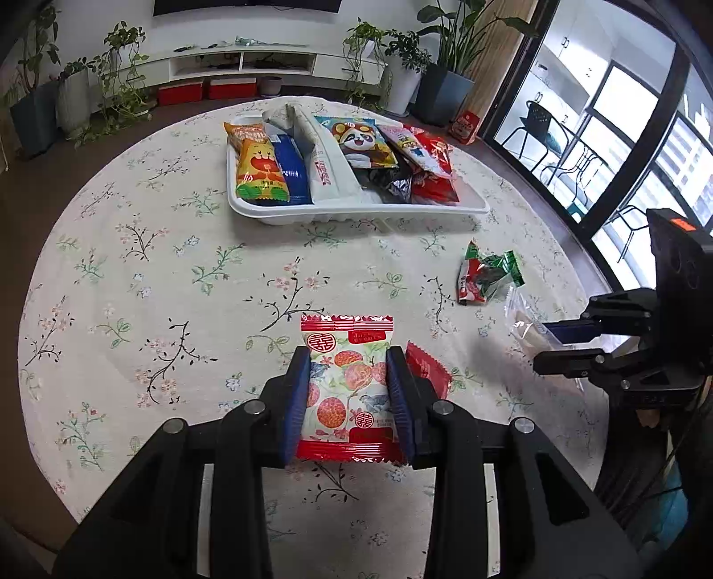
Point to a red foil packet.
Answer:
[428,370]

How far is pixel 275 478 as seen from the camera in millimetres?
119

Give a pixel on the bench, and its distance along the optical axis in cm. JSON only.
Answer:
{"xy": [134, 276], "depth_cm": 16.3}

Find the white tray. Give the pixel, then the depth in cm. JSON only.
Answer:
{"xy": [357, 213], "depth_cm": 22.3}

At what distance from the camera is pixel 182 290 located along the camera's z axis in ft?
0.557

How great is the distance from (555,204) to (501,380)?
303.1cm

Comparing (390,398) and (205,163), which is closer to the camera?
(390,398)

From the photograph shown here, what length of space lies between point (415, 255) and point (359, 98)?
2574 millimetres

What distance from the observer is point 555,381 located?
8.01 inches

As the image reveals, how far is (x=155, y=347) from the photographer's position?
0.461ft

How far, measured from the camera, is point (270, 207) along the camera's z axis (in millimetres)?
193

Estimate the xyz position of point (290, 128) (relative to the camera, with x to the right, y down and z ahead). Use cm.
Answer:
(-6.3, -16.6, 26.1)

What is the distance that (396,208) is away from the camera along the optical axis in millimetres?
239

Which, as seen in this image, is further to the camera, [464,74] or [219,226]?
[464,74]

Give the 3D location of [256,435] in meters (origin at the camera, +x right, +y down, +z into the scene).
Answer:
(-0.026, 0.043, 0.066)

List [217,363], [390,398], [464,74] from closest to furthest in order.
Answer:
[390,398], [217,363], [464,74]

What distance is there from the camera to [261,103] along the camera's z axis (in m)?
0.398

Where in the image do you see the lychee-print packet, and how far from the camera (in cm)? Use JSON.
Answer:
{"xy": [346, 385], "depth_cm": 10.7}

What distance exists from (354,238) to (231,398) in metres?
0.164

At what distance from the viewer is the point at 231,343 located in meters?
0.159

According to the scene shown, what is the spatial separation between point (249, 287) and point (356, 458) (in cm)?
13.6
